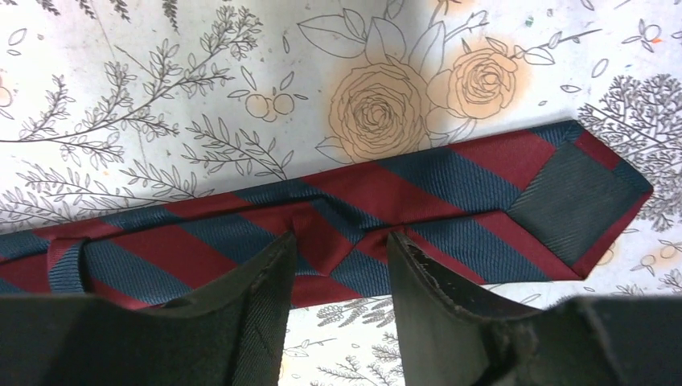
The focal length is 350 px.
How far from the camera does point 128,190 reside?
0.149 metres

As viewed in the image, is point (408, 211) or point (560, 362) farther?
point (408, 211)

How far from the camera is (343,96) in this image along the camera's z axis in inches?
5.34

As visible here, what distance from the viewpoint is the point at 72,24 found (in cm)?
12.8

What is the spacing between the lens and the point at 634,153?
14.2 cm

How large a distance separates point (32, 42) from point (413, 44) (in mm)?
143

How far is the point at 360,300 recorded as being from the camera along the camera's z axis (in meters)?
0.167

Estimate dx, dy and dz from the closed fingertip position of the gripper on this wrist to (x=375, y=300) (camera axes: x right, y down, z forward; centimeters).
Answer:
(1.6, 3.1, 1.8)

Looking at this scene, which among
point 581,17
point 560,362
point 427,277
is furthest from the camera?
point 581,17

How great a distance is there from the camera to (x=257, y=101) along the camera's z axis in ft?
0.449

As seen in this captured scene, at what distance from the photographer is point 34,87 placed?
13.5cm

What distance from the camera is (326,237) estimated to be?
14.9 cm

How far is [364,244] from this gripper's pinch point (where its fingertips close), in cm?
1.0

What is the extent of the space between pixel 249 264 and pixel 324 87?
7.3 cm

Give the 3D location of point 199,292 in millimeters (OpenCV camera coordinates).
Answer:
(-35, 23, 83)

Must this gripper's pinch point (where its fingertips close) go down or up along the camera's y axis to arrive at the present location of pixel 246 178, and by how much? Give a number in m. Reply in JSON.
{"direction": "up", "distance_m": 0.026}

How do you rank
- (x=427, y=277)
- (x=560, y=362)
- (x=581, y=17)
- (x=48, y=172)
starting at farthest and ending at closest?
(x=48, y=172) > (x=581, y=17) > (x=427, y=277) > (x=560, y=362)

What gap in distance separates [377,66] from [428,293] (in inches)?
3.49

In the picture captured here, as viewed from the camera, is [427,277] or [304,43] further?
[304,43]

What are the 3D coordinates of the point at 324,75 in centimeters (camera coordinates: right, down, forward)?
(-0.8, -4.6, 13.3)

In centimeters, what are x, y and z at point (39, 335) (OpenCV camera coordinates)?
(-2.8, 1.3, 3.1)

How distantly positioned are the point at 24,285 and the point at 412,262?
6.71 inches

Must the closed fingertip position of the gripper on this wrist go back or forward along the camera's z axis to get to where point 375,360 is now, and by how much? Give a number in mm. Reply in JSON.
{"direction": "forward", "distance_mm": 30}

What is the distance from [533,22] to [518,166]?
0.054 meters

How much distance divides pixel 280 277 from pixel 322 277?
46mm

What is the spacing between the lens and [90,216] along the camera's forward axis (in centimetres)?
15.4

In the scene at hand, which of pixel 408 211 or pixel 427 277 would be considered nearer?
pixel 427 277
